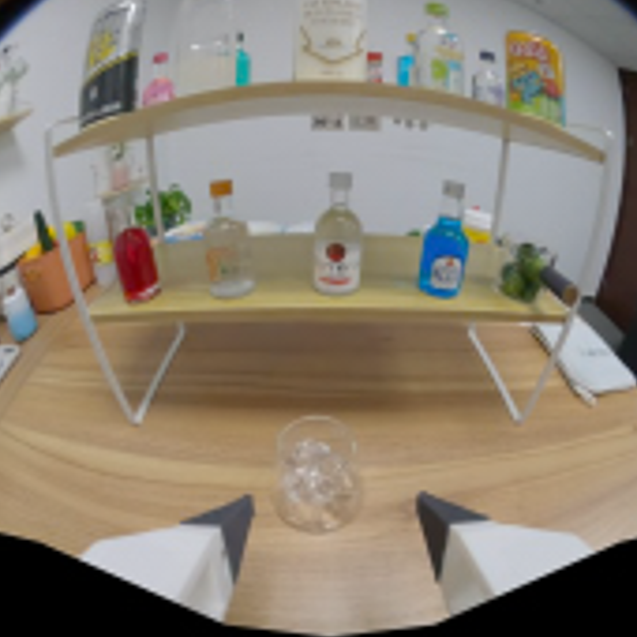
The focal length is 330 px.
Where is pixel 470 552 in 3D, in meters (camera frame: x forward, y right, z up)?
(0.066, 0.042, -0.064)

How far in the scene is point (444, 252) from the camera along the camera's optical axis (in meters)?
0.25

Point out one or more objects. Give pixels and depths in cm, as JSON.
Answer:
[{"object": "shelf", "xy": [286, 297], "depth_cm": 26.9}, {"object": "wooden worktop", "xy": [136, 455], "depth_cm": 30.6}]

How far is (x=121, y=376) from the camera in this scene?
0.42m

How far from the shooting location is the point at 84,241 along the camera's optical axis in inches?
25.31

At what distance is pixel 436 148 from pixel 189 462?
6.903ft

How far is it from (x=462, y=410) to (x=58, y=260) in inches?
32.74

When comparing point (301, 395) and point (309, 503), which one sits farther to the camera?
point (301, 395)

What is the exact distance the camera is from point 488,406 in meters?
0.36

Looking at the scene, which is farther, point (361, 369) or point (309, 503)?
point (361, 369)

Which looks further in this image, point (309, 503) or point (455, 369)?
point (455, 369)

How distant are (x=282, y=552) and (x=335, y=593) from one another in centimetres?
5.9

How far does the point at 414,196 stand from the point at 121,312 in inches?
79.52

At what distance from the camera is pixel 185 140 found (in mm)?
1742

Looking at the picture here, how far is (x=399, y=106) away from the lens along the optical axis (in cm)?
21.5

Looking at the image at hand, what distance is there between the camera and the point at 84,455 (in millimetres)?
294

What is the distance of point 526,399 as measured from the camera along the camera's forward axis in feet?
1.22

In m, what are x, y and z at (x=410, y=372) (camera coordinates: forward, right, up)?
(0.427, 0.124, -0.073)
